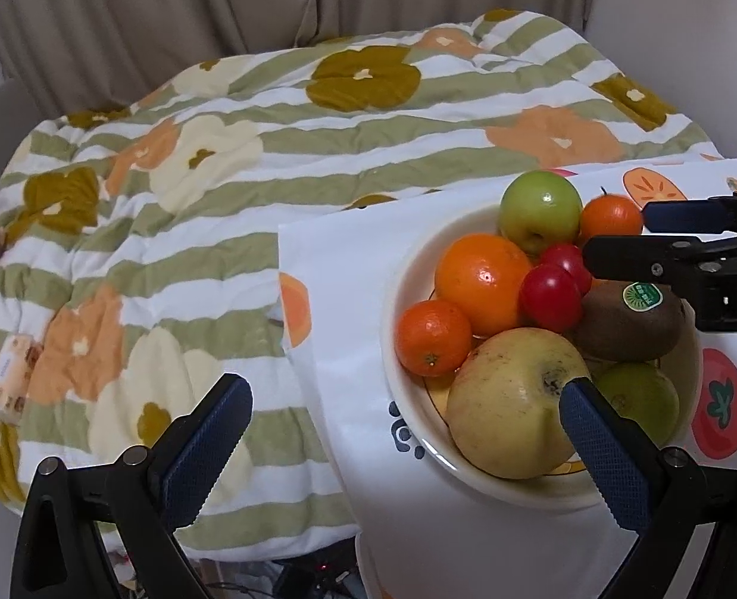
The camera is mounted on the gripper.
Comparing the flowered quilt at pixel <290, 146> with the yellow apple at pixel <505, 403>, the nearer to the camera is the yellow apple.
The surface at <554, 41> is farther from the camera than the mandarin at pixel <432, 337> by fifty-eight centimetres.
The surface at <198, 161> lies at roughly sixty-five centimetres from the camera.
